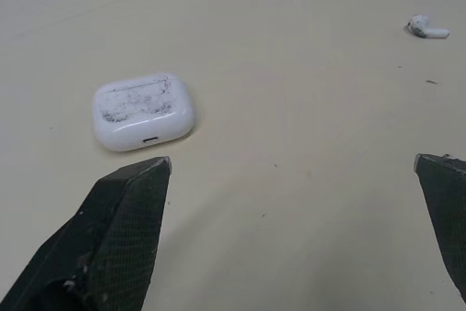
I'm about to grab the closed earbud case. How wide is it in cm? Number only.

5.3

Measure how far the closed earbud case and the tabletop are from each other. Report lengths in cm. Number only.

9.1

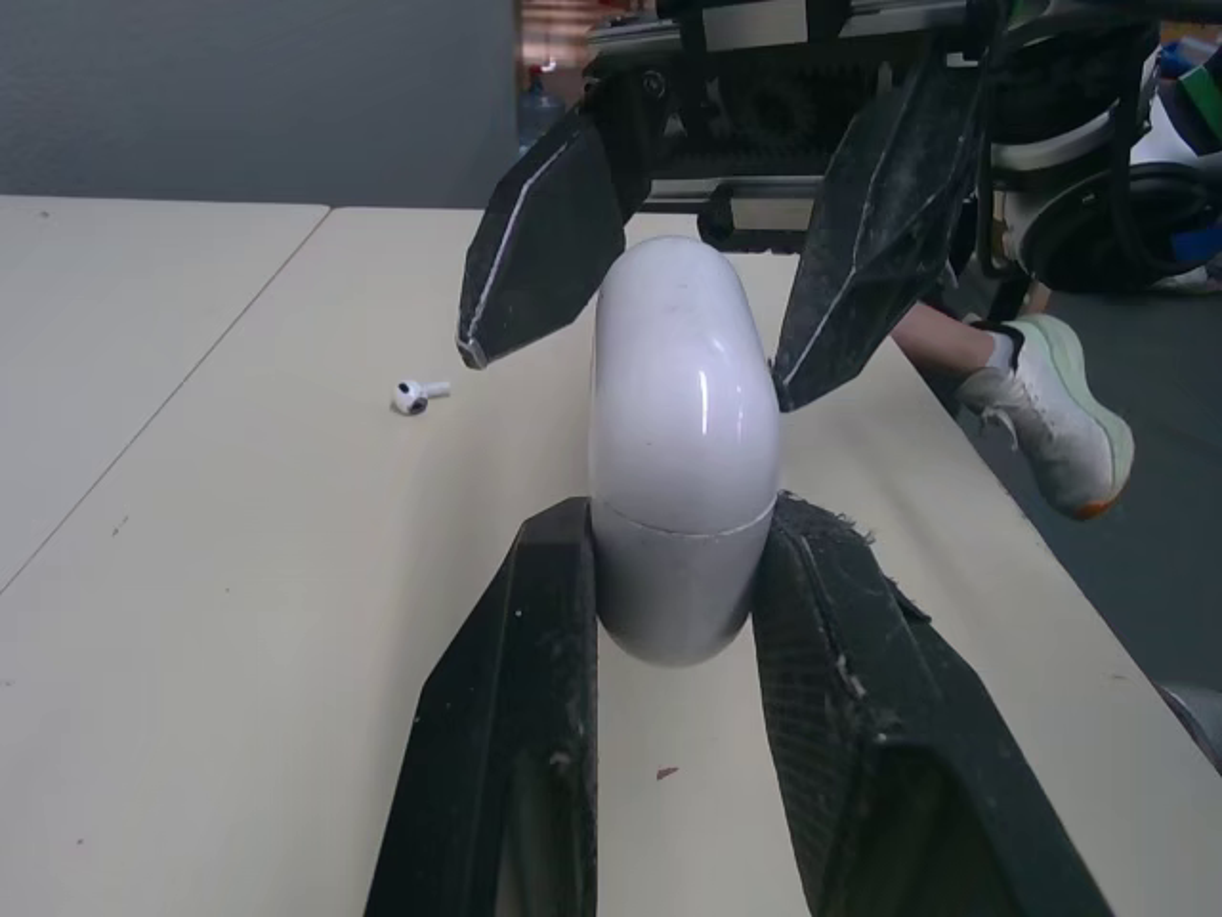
I'm about to grab the case. How wide is it in cm? Number only.

2.0

